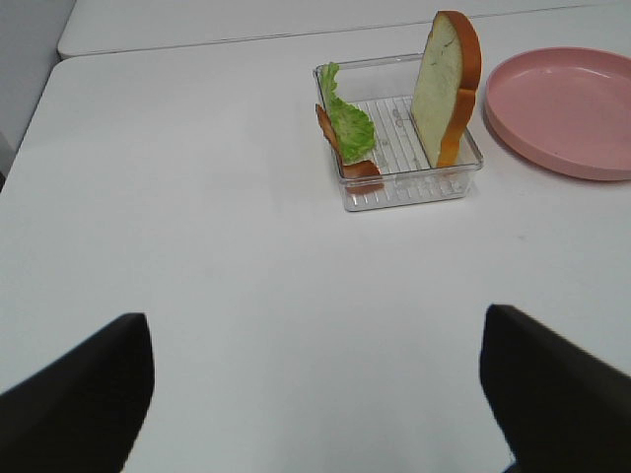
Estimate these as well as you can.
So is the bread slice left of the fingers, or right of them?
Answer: Right.
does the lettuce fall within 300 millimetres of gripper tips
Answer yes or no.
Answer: No.
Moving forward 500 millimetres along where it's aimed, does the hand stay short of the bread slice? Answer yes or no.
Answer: No.
